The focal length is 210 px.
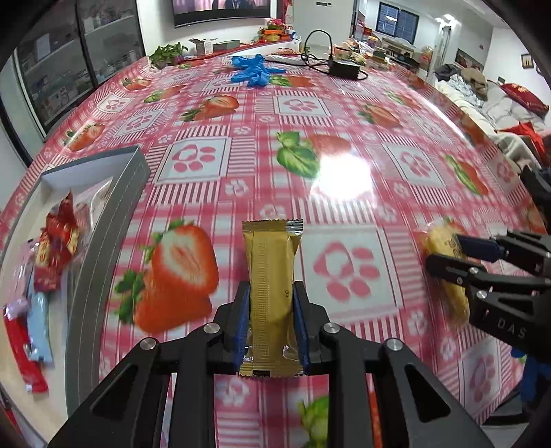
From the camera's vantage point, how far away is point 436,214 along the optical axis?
0.531 ft

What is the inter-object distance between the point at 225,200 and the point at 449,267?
7.00 inches

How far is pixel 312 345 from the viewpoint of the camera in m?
0.070

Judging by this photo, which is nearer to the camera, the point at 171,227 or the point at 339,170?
the point at 171,227

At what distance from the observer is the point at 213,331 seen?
0.075 meters

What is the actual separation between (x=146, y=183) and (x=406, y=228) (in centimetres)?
24.1

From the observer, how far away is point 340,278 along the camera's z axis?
0.132m

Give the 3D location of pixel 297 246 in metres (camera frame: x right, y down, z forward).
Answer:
(0.017, 0.007, 0.131)

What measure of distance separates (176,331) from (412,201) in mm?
222

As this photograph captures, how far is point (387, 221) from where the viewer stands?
15.5cm

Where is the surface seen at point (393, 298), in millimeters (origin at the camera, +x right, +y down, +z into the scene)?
(85, 44, 123)

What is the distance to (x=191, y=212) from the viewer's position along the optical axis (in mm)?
158

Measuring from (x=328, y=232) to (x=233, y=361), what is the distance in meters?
0.111

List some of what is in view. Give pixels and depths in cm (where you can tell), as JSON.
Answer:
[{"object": "yellow rice cracker", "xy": [457, 298]}, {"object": "grey box", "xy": [103, 248], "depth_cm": 11.7}, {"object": "potted plant", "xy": [167, 53]}, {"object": "long gold snack bar", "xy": [271, 286], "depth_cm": 11.0}]

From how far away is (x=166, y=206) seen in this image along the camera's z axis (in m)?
0.161

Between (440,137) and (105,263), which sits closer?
(105,263)

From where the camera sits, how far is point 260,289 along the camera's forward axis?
0.110 meters

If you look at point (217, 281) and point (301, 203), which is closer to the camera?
point (217, 281)
